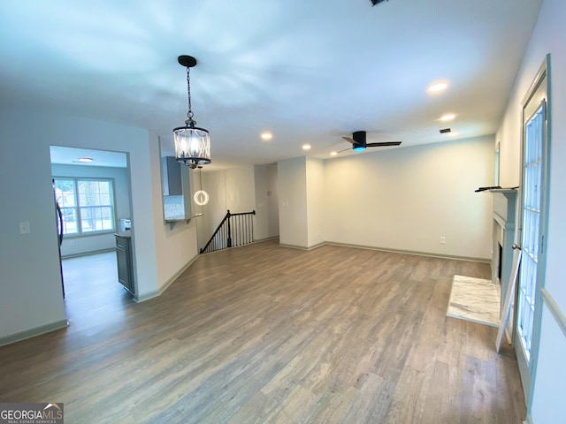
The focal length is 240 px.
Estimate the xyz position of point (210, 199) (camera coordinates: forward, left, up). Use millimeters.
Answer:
(9000, 2756, 484)

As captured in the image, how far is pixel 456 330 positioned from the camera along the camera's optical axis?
253 cm

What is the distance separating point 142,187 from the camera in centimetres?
346

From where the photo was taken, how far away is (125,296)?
3.66m

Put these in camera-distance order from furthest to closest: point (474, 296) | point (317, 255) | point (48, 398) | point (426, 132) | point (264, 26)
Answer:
point (317, 255)
point (426, 132)
point (474, 296)
point (48, 398)
point (264, 26)

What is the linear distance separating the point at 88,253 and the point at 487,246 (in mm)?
9593

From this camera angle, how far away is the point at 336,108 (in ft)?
9.35

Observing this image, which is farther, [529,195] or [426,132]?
[426,132]

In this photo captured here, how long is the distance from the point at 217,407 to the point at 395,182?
543cm

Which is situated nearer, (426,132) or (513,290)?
(513,290)

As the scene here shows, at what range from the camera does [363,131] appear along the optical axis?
3877 mm

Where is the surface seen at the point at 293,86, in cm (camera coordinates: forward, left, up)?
(224, -10, 118)

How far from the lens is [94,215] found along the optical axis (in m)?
6.84

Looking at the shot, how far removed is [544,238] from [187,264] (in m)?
5.27

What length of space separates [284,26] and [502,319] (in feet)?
9.89

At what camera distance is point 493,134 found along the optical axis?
4434 mm

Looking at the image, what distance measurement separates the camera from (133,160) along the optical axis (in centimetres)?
338

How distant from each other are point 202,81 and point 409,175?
4898mm

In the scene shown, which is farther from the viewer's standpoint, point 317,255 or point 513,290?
point 317,255

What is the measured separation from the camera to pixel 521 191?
78.0 inches

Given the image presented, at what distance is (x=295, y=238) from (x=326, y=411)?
4.99 m

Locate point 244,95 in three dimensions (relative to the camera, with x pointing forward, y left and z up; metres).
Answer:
(2.41, 0.39, 1.17)

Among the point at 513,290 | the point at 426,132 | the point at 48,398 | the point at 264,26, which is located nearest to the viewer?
the point at 264,26
